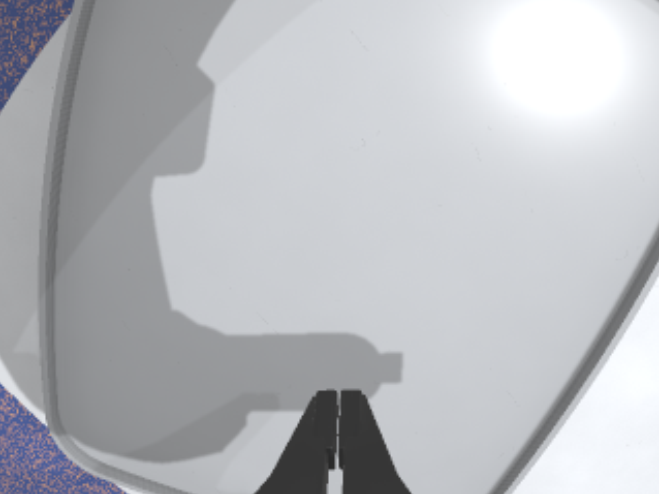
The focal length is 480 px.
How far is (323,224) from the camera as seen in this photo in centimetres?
16.5

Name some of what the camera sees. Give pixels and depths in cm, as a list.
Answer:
- tray (354, 170): 15.8 cm

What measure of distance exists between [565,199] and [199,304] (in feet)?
0.455

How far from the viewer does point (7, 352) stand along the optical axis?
200mm

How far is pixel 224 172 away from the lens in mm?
161

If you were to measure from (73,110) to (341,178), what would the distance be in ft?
0.331

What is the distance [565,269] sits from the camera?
0.534ft

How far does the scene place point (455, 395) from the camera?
0.607 ft

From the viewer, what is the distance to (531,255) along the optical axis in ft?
0.532

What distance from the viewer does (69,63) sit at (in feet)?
0.469

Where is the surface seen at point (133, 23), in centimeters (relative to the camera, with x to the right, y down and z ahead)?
(-6.6, -7.8, 14.5)

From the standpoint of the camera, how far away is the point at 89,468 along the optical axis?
20.9 cm

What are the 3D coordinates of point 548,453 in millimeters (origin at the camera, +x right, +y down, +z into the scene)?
(104, 95, 197)
